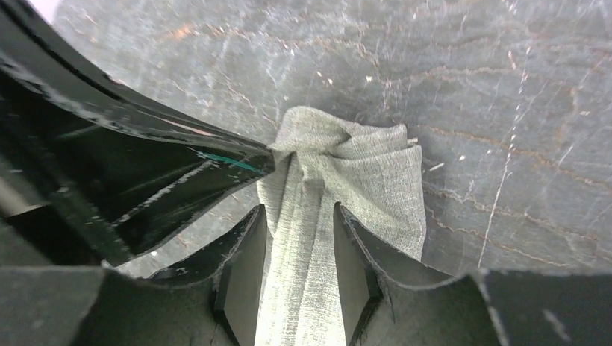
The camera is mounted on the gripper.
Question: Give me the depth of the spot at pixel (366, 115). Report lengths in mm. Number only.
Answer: 198

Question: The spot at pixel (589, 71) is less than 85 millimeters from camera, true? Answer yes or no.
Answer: no

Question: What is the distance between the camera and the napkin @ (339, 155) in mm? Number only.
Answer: 177

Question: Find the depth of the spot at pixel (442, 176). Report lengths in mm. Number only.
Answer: 173

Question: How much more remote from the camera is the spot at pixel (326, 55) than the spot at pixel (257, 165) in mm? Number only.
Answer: 55

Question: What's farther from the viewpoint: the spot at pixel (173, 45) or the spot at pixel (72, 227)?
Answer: spot at pixel (173, 45)

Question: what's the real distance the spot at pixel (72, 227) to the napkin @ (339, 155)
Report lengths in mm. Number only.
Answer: 123

